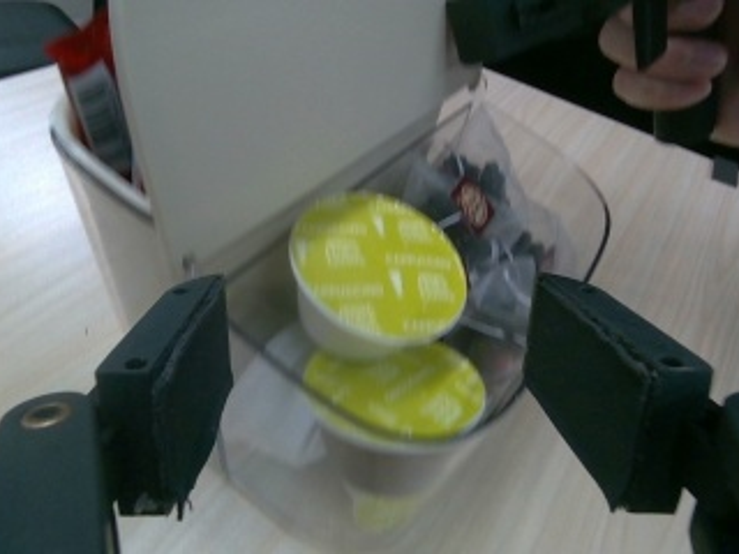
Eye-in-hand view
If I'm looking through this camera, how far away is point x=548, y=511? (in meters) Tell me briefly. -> The camera is separated from point x=548, y=511 by 0.226 m.
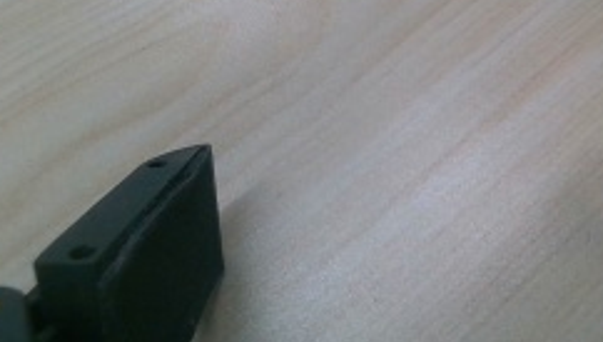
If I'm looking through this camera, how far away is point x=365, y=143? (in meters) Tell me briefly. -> The camera is separated from point x=365, y=143 by 0.116 m.
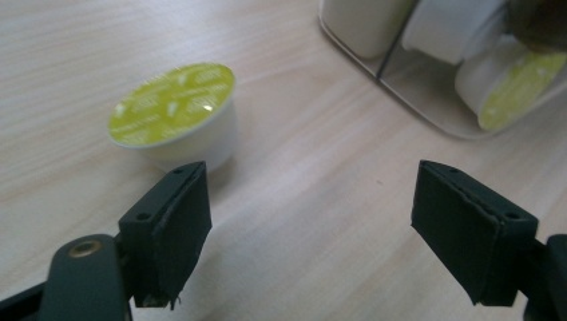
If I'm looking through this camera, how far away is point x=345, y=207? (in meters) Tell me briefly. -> The camera is separated from point x=345, y=207 by 0.141 m.
